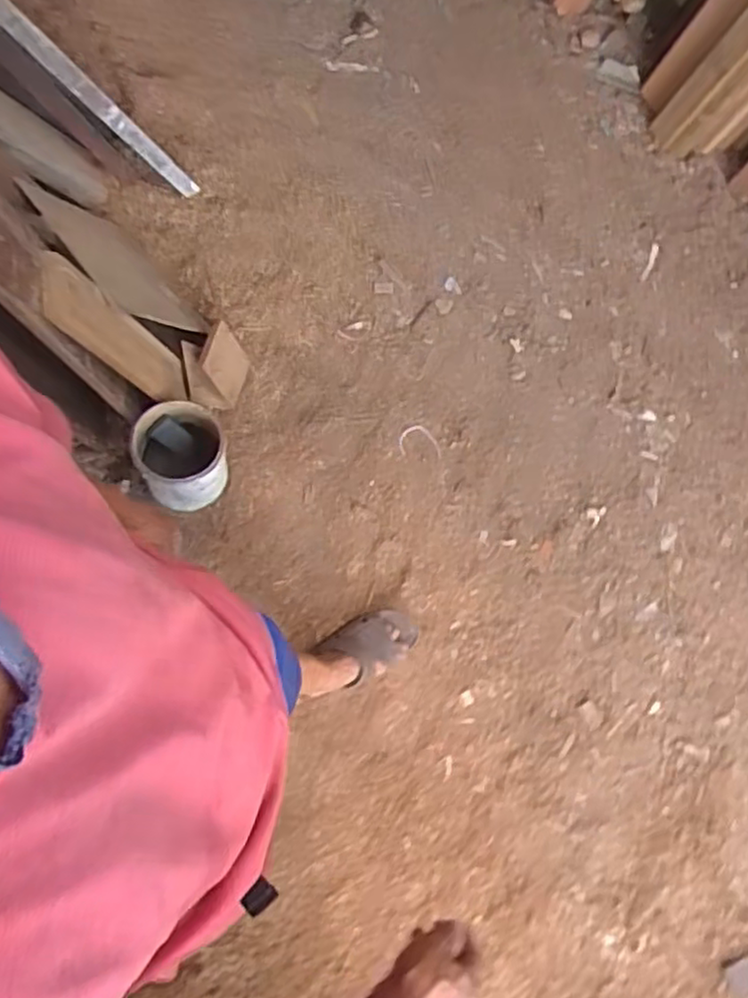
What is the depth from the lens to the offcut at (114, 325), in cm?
130.0
